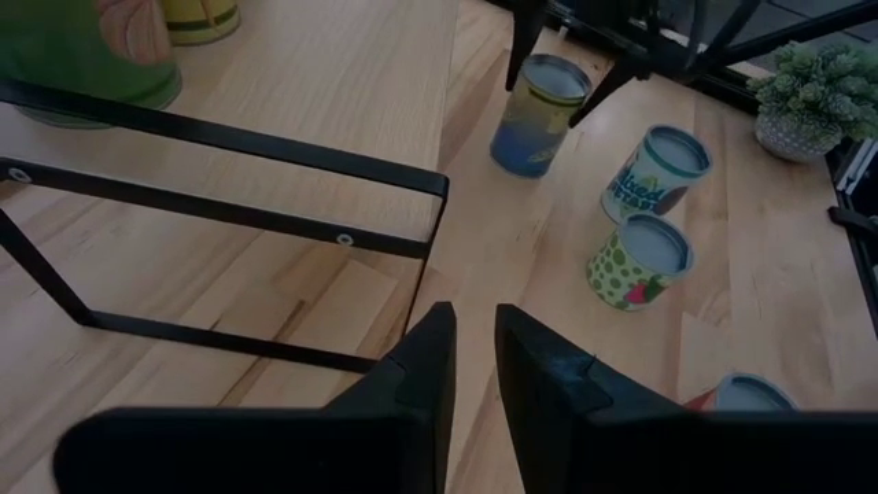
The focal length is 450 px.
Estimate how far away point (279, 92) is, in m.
0.228
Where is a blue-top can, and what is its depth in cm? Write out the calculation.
Location: (553, 87)
Opposite edges: (509, 171), (564, 61)
Size in the image = sqrt((564 - 509)^2 + (171 - 61)^2) = 123 px
Real size ≈ 11.4 cm
Depth = focal length * real size / size in the image = 450 * 11.4 / 123 = 41.7 cm
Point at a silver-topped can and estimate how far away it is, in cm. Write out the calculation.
Location: (668, 162)
Opposite edges: (611, 217), (692, 136)
Size in the image = sqrt((692 - 611)^2 + (217 - 136)^2) = 115 px
Real size ≈ 10.4 cm
Depth = focal length * real size / size in the image = 450 * 10.4 / 115 = 40.7 cm
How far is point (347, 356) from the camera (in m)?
0.308
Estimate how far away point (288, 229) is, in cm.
19.0
